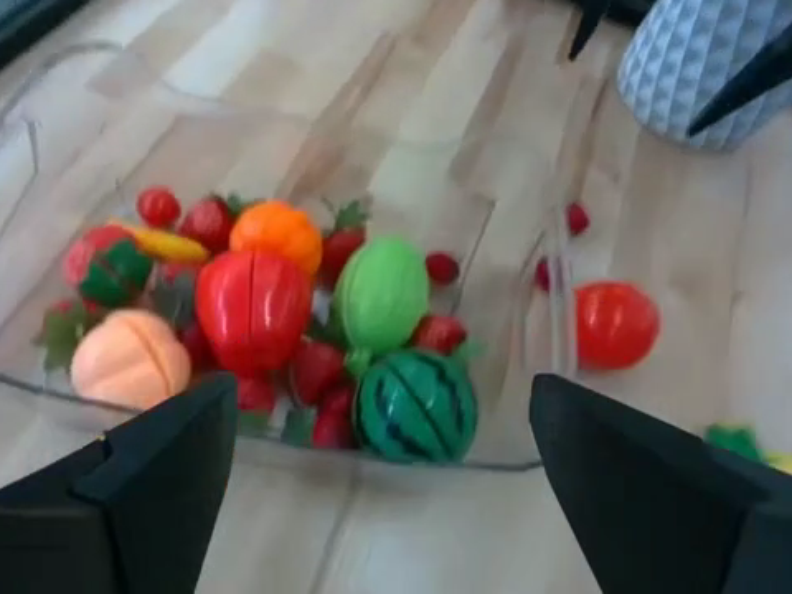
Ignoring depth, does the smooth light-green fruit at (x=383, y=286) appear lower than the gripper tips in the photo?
No

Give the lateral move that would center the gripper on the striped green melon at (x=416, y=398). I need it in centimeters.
2.4cm right

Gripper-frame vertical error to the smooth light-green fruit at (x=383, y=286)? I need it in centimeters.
3.3cm down

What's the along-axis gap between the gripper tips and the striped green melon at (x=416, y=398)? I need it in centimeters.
Around 11.2cm

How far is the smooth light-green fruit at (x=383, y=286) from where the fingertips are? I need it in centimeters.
Around 17.5cm

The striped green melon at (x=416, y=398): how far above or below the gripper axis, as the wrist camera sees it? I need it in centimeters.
6.6cm down

